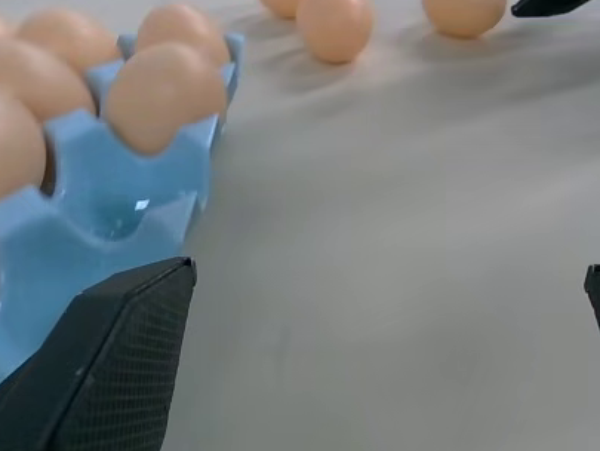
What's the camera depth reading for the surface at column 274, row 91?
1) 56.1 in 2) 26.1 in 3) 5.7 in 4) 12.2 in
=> 4
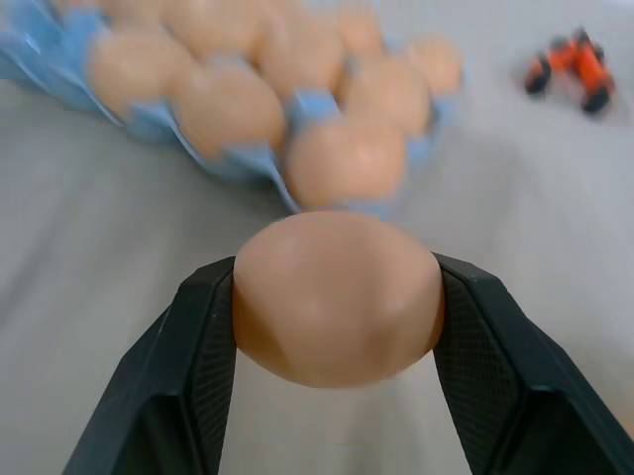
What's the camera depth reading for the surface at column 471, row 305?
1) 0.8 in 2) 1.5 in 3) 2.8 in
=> 3
